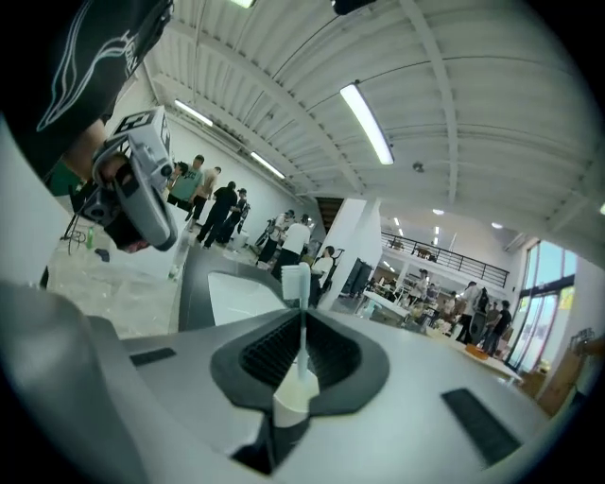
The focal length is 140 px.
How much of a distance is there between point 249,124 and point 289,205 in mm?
2474

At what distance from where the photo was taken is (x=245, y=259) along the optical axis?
132.34 inches

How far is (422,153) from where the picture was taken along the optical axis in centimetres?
140.2

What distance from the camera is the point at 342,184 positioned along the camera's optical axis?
3350 millimetres

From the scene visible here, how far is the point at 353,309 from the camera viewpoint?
2.594m

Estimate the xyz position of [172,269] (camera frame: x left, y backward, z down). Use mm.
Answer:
(1488, -1277, 352)

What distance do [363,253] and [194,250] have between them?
10.288ft

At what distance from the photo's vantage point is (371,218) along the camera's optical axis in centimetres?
263.3

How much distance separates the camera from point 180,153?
8.785 ft

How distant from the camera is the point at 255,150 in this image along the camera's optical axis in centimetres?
327.6

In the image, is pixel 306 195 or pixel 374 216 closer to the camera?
pixel 374 216

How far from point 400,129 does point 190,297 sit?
7.685 ft

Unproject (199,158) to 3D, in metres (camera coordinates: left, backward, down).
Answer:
(1.963, -2.161, -1.545)

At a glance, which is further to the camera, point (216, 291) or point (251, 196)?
point (251, 196)

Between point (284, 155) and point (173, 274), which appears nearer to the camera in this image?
point (173, 274)

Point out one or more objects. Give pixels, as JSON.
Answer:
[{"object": "toothbrush", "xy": [304, 284]}]

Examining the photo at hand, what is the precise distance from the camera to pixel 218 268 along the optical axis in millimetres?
584

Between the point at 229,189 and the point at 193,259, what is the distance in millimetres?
2893
